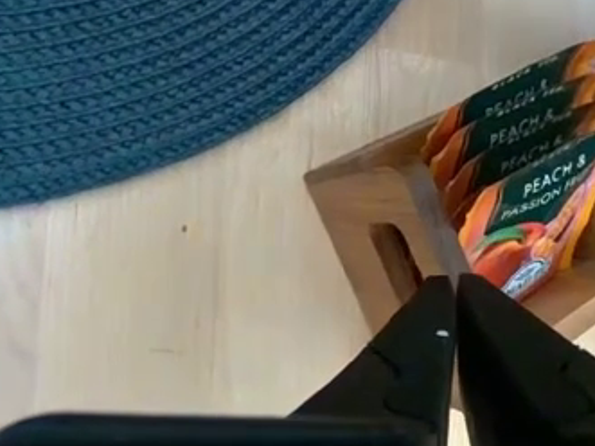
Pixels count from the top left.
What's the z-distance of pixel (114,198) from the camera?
That's 17.6 centimetres.

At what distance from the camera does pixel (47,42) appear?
Its depth is about 17.2 centimetres.

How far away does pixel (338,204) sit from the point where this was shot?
Close to 17.6 centimetres.

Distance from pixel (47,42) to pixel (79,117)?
It's about 2.2 centimetres.

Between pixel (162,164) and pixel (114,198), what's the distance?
Estimated: 1.7 centimetres.

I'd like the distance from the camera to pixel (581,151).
About 14.6 centimetres.

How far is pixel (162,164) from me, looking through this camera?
About 18.0 centimetres from the camera.

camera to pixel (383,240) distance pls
Somewhere near 16.2 centimetres.

